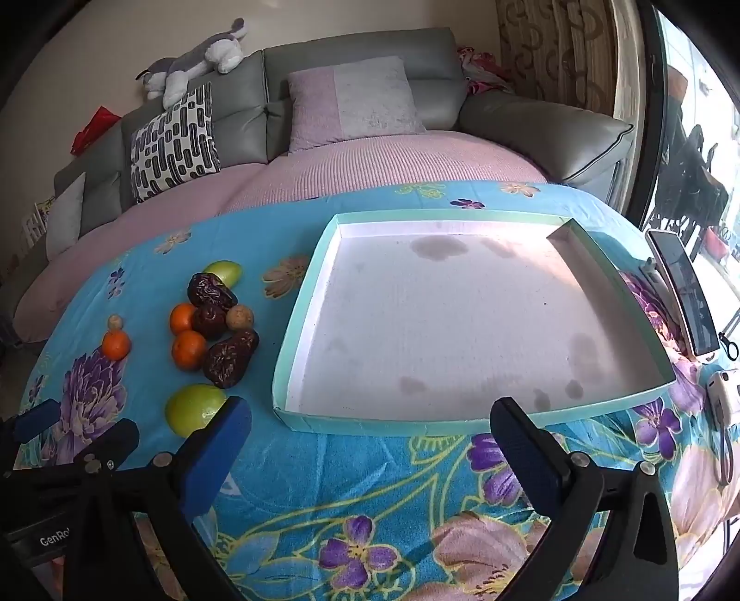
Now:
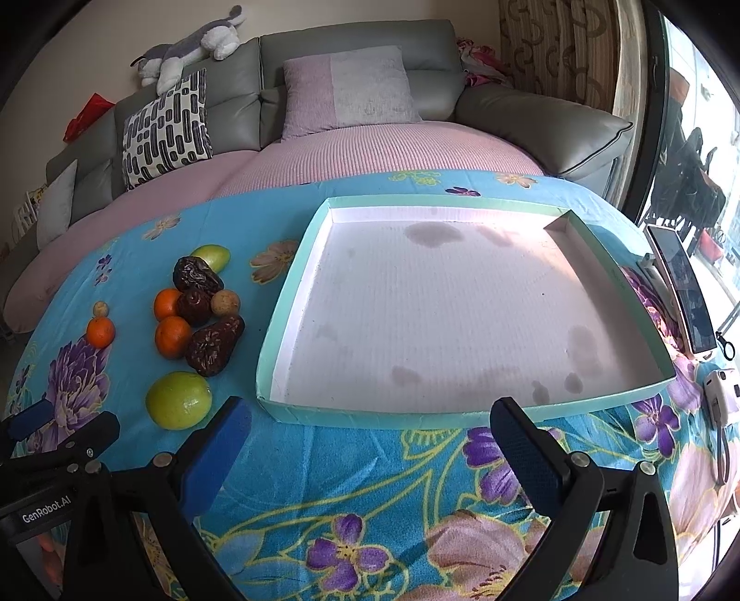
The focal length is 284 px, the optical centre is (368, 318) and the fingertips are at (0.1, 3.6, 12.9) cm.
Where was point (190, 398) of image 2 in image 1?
[208, 409]
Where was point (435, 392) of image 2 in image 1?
[441, 400]
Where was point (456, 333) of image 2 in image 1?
[461, 343]
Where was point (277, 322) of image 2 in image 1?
[291, 336]
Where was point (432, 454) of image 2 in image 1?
[438, 459]
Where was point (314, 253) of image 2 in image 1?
[324, 269]
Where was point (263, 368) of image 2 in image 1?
[278, 380]
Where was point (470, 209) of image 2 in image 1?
[474, 222]
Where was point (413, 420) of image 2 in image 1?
[420, 427]
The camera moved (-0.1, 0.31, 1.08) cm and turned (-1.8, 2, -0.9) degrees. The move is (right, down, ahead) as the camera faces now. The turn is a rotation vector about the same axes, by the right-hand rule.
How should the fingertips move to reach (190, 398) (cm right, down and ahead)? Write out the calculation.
Match in image 1: (208, 409)
Lens distortion: too large to triangulate
Estimated depth ≈ 15.0 cm
Right of the camera ≈ -11.4 cm
Down from the camera ≈ 5.1 cm
Offset = (right, down, depth) - fingertips = (-11.4, 5.1, 15.0) - (0.1, 3.6, 12.9) = (-11.5, 1.5, 2.1) cm
If I closed now, would that point be between the fingertips? no
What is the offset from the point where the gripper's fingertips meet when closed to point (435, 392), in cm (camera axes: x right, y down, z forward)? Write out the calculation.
Match in image 1: (441, 400)
Lens distortion: small
Without the rotation = (441, 400) rotated by (1.8, -2, 0.9) degrees = (429, 391)
Shift in x = 429 - 435 = -6 px, too small to triangulate
Estimated depth ≈ 16.6 cm
Right of the camera ≈ 4.1 cm
Down from the camera ≈ 4.5 cm
Offset = (right, down, depth) - fingertips = (4.1, 4.5, 16.6) - (0.1, 3.6, 12.9) = (4.0, 0.9, 3.7) cm
If I closed now, would that point be between the fingertips? no
